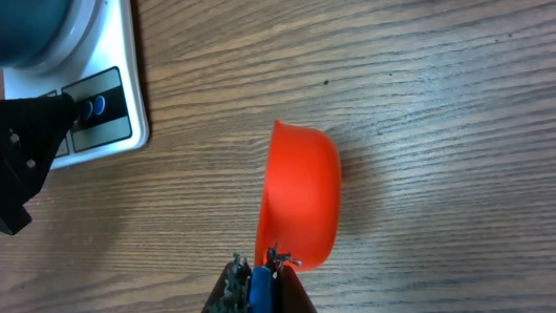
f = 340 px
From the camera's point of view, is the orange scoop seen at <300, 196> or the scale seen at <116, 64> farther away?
The scale
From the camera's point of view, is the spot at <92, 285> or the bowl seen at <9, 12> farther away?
The spot at <92, 285>
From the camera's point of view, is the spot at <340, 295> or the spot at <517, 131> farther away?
The spot at <340, 295>
